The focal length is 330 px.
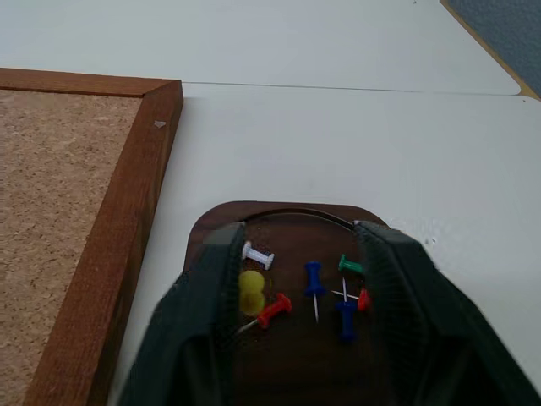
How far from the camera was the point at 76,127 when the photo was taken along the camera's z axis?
172 mm

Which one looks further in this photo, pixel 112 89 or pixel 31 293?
pixel 112 89

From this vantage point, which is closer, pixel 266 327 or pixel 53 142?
pixel 266 327

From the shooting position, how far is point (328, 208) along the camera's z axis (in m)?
0.156

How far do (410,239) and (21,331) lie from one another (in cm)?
12.4

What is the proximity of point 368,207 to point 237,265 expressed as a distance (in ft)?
0.366

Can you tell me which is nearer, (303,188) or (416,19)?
(303,188)

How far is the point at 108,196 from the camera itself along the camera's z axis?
0.143 m

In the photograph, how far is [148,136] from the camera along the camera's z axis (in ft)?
0.553

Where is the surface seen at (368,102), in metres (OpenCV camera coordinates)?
(0.073, -0.071, 0.234)

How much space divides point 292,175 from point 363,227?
0.093 m

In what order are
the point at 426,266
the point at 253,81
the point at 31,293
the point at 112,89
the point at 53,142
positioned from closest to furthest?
the point at 426,266
the point at 31,293
the point at 53,142
the point at 112,89
the point at 253,81

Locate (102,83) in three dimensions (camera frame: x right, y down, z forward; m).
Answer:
(-0.096, -0.071, 0.195)

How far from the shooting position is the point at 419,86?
25.5 centimetres

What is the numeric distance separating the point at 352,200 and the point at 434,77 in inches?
6.41

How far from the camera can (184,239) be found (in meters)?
0.149

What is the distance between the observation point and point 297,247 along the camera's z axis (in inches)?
5.64

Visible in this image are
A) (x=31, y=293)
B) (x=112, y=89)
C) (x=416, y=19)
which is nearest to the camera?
(x=31, y=293)

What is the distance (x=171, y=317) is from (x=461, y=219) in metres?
0.165

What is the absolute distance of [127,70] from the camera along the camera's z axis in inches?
8.89

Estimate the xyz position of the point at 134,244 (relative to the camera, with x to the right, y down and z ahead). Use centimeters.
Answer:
(-5.1, 1.6, 13.1)

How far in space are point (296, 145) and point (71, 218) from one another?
124mm

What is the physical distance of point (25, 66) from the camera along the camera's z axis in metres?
0.217
